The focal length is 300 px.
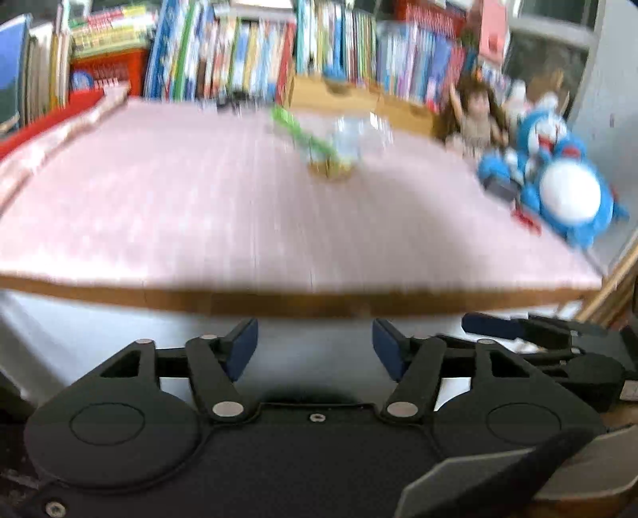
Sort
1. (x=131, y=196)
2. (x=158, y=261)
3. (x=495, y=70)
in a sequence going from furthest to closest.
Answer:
(x=495, y=70) > (x=131, y=196) > (x=158, y=261)

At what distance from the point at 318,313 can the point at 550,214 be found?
56.2 cm

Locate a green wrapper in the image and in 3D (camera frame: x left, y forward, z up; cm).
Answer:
(299, 132), at (2.8, 44.3, 18.9)

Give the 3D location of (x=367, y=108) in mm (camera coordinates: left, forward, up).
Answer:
(-138, 743, 393)

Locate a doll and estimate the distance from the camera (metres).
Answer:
(474,116), 0.678 metres

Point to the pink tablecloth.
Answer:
[199,207]

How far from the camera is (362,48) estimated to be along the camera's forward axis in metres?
0.69

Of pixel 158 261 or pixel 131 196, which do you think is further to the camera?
pixel 131 196

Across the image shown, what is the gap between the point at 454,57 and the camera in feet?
2.26

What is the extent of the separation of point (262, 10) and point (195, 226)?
652mm

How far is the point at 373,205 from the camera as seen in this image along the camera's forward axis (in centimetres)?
36.0

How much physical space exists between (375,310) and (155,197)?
0.816 feet

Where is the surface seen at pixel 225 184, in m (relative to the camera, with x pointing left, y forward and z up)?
(0.105, 0.326, 0.078)

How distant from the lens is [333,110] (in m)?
0.73

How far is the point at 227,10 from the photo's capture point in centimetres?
53.3

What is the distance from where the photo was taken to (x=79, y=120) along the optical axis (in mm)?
365

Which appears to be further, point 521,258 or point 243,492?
point 521,258

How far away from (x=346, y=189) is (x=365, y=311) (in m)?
0.18

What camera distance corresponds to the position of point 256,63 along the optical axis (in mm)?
653

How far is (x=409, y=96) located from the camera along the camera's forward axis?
0.76 meters

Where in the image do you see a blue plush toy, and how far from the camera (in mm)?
[566,187], 443 mm
